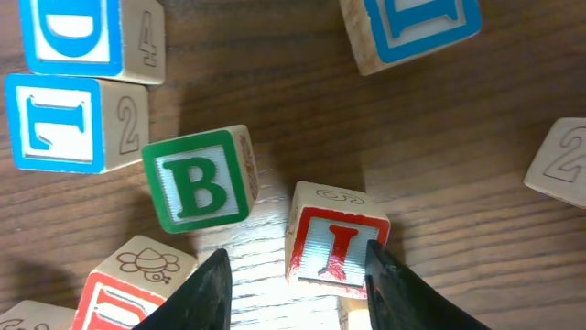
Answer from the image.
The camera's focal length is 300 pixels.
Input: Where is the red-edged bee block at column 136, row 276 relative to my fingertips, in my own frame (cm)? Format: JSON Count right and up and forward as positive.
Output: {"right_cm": -6, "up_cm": -1, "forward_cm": 1}
